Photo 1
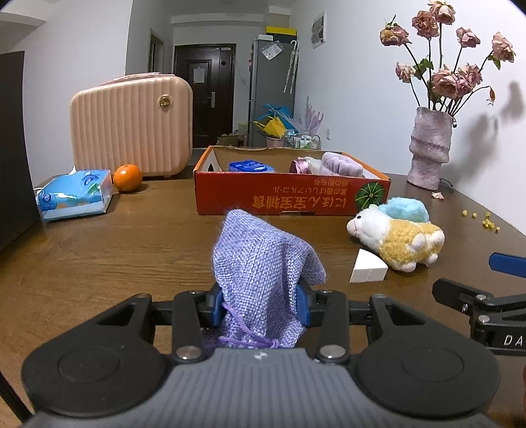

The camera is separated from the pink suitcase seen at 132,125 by 46.5 cm.
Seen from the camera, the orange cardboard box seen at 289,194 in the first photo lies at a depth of 38.0 cm.
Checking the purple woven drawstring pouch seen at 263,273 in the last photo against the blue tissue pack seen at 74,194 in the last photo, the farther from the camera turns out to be the blue tissue pack.
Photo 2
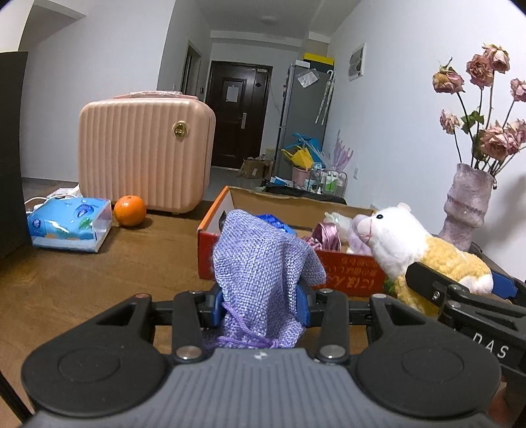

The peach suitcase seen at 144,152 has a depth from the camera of 43.6 cm.
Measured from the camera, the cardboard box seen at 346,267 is 30.5 cm away.
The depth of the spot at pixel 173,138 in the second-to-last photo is 50.0 cm.
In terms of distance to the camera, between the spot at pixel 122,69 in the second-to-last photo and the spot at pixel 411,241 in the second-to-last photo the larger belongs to the spot at pixel 122,69 in the second-to-last photo.
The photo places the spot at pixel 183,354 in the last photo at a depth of 5.9 cm.
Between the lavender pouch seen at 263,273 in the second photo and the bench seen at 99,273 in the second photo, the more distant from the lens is the bench.
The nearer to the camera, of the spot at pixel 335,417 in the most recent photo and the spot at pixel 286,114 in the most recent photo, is the spot at pixel 335,417 in the most recent photo.
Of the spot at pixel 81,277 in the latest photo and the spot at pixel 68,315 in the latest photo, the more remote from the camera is the spot at pixel 81,277 in the latest photo.
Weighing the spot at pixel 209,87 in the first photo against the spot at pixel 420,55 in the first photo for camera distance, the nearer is the spot at pixel 420,55 in the first photo.
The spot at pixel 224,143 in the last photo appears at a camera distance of 466.9 cm.
